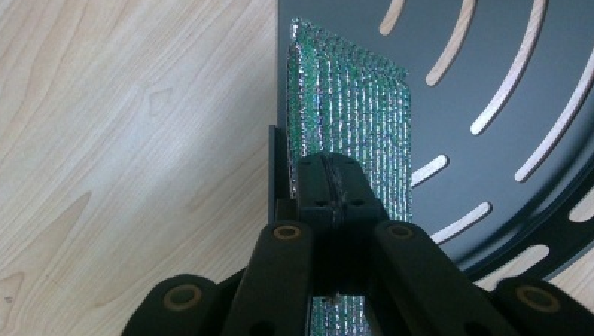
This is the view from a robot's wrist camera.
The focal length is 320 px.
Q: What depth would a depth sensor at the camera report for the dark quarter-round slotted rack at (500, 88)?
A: about 19.2 centimeters
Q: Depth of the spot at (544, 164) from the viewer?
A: about 19.5 centimeters
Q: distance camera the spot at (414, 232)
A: about 7.4 centimeters
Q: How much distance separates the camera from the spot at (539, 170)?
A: about 19.5 centimeters
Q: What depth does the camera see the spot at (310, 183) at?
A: about 9.3 centimeters
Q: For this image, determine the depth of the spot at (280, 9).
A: about 19.0 centimeters
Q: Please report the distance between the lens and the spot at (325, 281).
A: about 8.5 centimeters
